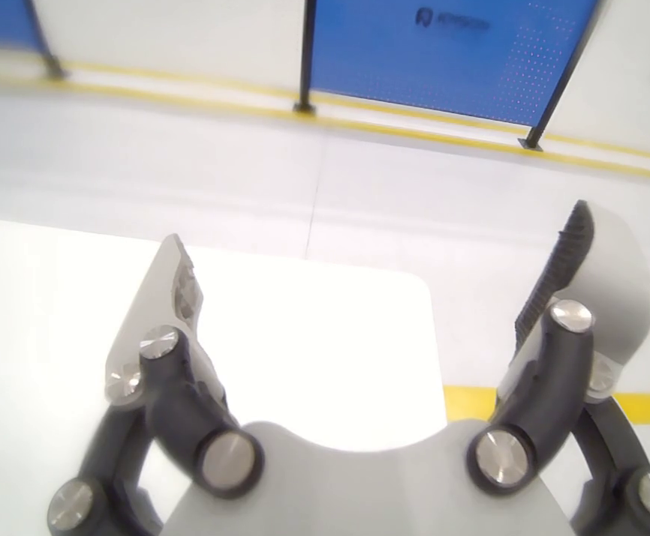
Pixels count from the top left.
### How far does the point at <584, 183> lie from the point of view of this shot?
Estimated at 182 cm.

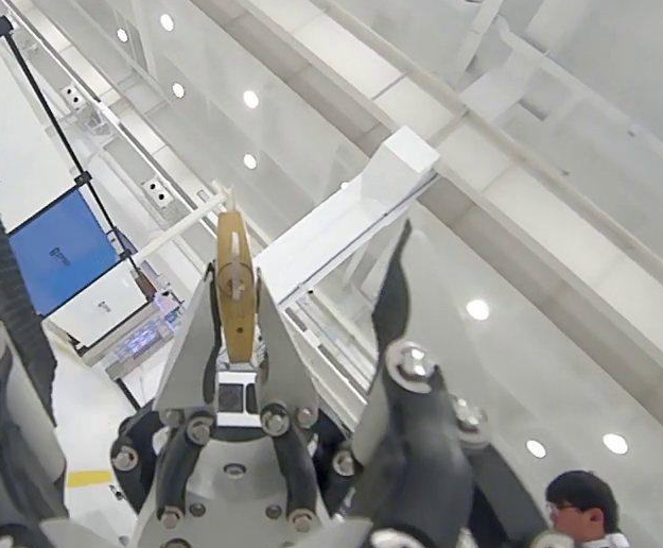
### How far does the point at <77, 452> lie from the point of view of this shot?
Estimated at 303 cm.

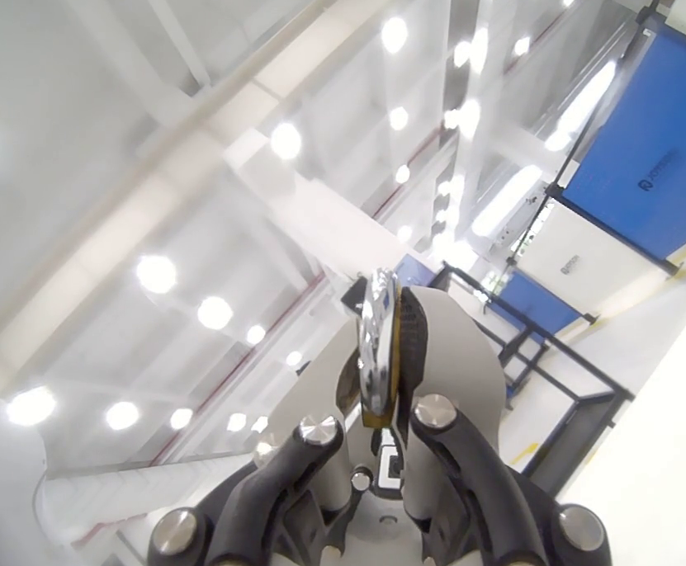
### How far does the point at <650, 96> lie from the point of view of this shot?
Estimated at 202 cm.

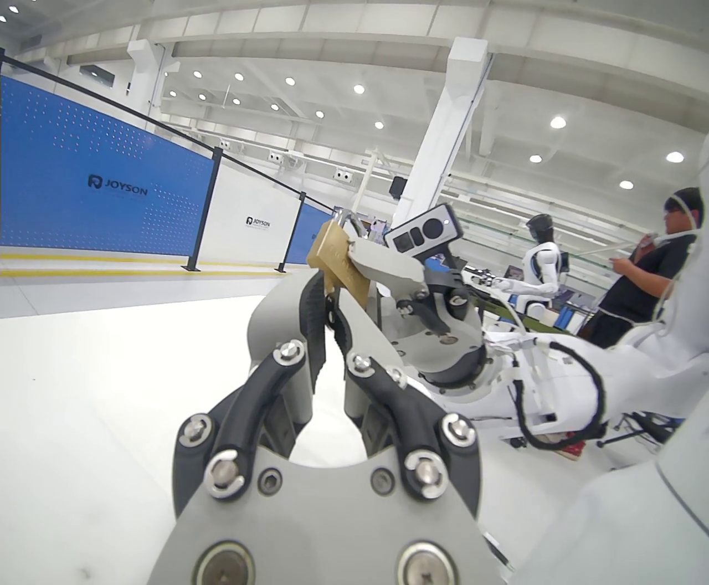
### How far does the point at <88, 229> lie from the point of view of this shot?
Estimated at 175 cm.

